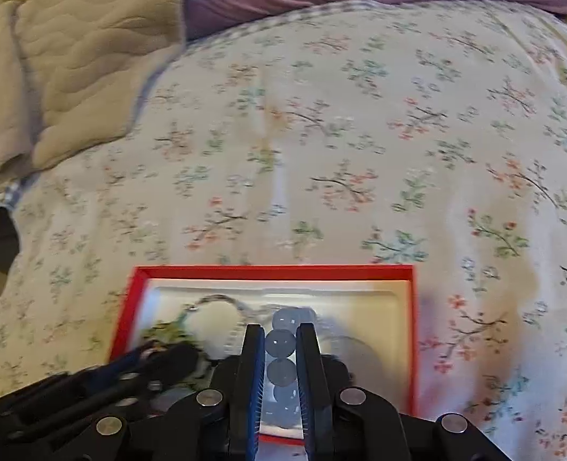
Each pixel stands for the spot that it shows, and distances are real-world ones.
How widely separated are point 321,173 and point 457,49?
224 mm

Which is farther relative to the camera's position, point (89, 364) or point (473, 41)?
point (473, 41)

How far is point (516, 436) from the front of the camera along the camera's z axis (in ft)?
0.417

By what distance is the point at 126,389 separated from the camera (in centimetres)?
11.3

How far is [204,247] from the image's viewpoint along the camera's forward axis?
0.893 ft

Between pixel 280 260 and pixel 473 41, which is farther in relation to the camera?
pixel 473 41

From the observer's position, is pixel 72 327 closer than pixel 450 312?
No

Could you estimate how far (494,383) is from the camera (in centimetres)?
15.1

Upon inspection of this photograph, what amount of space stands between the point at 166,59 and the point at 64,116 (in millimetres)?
224

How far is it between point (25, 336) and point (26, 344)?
1.4 cm

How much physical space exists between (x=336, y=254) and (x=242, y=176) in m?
0.122

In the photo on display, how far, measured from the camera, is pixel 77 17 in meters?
0.485

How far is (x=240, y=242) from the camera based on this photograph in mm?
264

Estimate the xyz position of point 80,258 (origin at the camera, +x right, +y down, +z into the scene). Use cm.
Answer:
(-24.5, 3.0, 34.2)

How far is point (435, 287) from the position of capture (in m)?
0.203

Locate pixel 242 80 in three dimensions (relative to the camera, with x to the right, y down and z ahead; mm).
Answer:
(-47, -173, 351)

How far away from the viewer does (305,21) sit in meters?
0.393

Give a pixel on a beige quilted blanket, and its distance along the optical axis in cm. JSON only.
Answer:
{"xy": [65, 51], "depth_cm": 49.5}
